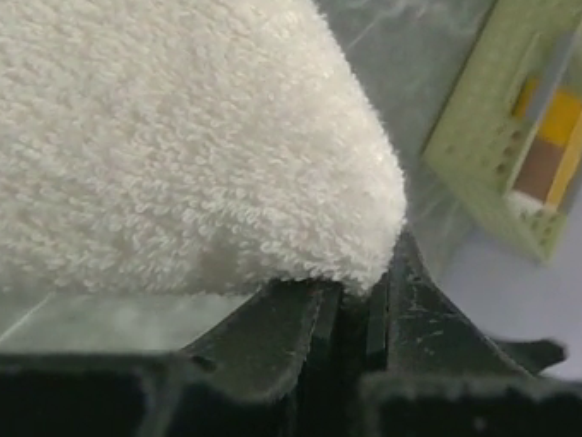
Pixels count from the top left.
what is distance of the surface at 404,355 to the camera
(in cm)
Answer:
Roughly 8.1 centimeters.
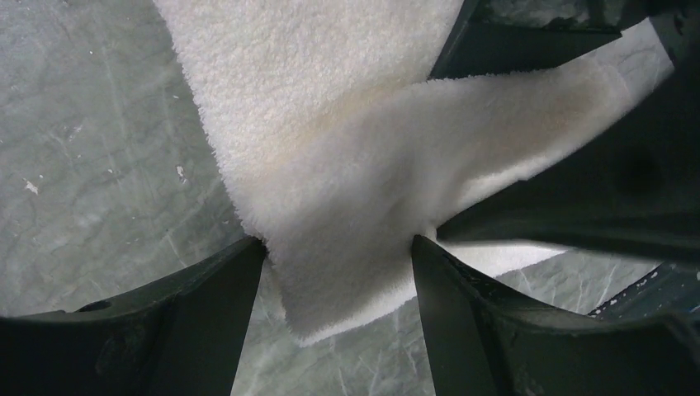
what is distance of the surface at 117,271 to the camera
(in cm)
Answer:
Roughly 13.7 centimeters.
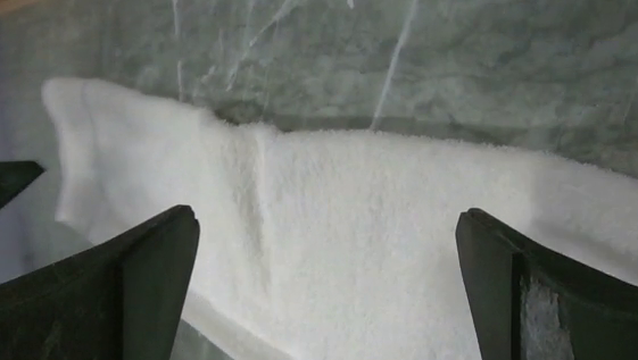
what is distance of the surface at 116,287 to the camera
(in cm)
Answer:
Roughly 9.9 centimeters.
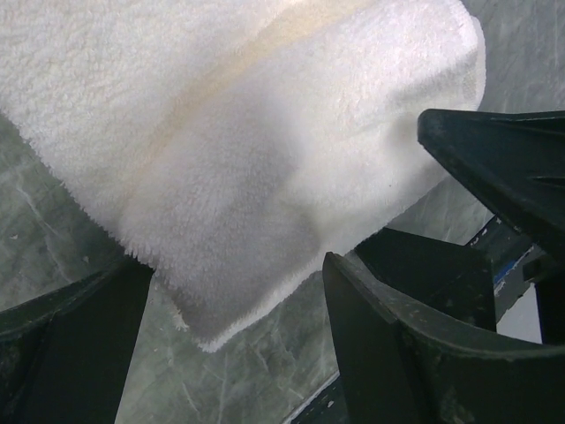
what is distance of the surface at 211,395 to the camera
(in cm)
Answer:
Roughly 19.1 centimeters.
